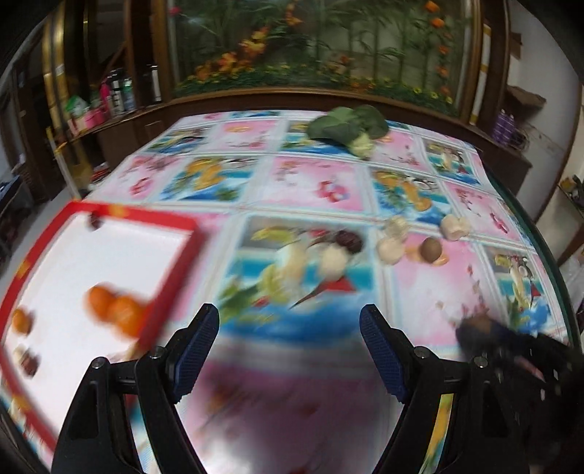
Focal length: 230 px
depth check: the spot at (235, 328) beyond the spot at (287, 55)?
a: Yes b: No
b: No
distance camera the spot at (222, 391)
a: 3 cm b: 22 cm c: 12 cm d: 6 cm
c: 12 cm
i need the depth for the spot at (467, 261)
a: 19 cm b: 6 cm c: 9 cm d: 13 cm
a: 19 cm
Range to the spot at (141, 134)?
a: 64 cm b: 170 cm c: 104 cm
c: 104 cm
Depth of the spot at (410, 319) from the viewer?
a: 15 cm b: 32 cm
a: 15 cm
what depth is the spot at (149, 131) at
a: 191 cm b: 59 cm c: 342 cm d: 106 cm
d: 106 cm
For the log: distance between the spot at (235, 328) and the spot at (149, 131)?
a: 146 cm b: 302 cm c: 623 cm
a: 146 cm
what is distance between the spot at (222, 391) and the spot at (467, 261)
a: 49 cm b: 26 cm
b: 26 cm
